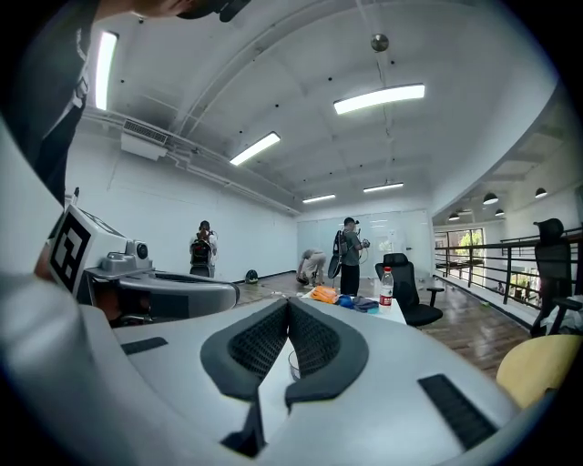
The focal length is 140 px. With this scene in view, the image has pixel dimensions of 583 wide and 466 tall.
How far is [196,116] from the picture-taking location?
6.325ft

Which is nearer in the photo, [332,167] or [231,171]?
[231,171]

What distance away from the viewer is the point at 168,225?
271.8cm

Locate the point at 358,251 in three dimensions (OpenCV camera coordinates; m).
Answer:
(1.229, 0.370, 2.292)

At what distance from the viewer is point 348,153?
3662 millimetres

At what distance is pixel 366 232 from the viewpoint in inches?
194.68

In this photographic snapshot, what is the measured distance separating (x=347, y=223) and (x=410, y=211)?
3.771m

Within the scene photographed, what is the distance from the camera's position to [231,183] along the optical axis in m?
3.568

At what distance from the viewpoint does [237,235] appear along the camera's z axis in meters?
4.309

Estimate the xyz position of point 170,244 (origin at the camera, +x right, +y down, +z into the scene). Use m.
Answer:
(-2.852, 0.326, 2.727)

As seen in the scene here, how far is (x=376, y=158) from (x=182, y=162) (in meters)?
5.478

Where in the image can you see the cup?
(294,366)

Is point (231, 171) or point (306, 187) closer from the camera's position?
point (231, 171)

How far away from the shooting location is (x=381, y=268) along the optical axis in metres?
1.563

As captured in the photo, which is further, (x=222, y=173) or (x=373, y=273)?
(x=373, y=273)

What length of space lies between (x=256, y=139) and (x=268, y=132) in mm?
406

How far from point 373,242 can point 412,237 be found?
1415 mm

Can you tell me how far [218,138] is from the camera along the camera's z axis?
2.956m
